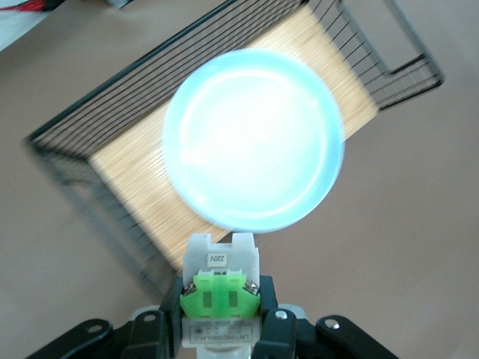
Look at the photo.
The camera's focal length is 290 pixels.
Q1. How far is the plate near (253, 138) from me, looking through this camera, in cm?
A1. 31.8

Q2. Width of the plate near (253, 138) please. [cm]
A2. 20.0

